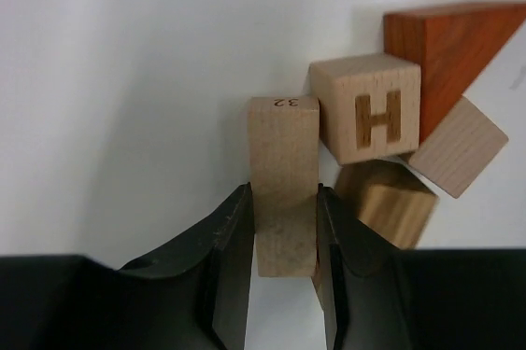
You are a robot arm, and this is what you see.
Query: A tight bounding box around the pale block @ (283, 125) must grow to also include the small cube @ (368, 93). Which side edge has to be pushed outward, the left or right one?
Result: right
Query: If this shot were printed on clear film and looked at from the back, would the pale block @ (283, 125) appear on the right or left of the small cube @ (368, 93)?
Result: right
